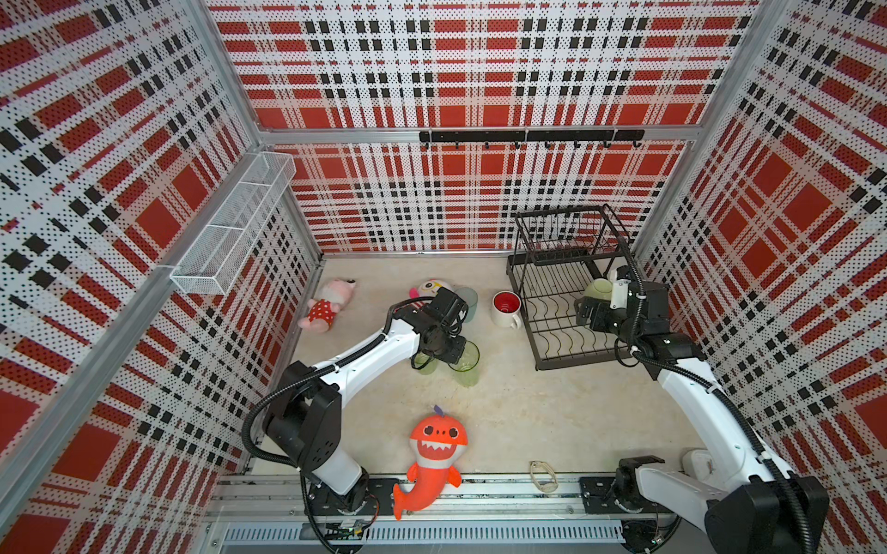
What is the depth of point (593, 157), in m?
0.997
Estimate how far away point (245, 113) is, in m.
0.851
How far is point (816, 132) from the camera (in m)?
0.637
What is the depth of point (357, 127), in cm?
91.0
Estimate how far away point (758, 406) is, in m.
0.770
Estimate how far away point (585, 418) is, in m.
0.864
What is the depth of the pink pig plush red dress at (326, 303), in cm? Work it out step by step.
Physical size ≈ 18.4 cm
Opposite edges: (309, 328), (343, 278)
Size in the image = √((343 − 309)² + (328 − 278)²) = 60 px
Focal length ≈ 340 px
Distance = focal length × physical size ÷ size in the image = 340 × 18.4 ÷ 60 = 104.3 cm
